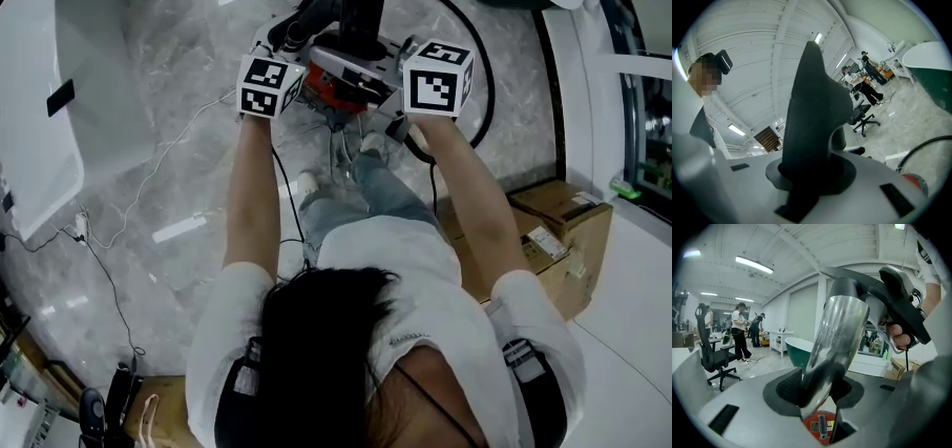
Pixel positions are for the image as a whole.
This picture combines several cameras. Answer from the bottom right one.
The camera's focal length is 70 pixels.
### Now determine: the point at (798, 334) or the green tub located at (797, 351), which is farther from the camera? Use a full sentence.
In terms of distance to the camera, between the point at (798, 334) and the green tub located at (797, 351) the larger belongs to the point at (798, 334).

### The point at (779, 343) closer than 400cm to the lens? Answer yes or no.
Yes

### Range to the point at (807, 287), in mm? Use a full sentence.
The distance from the camera to the point at (807, 287) is 2159mm.

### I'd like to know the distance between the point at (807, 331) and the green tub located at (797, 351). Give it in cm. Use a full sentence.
Measured in 3D, the distance from the point at (807, 331) to the green tub located at (797, 351) is 103.2cm.

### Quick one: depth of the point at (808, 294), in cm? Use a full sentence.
The range from the camera to the point at (808, 294) is 212.6cm.

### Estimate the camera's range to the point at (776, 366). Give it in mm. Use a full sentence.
From the viewpoint of this photo, the point at (776, 366) is 1353mm away.

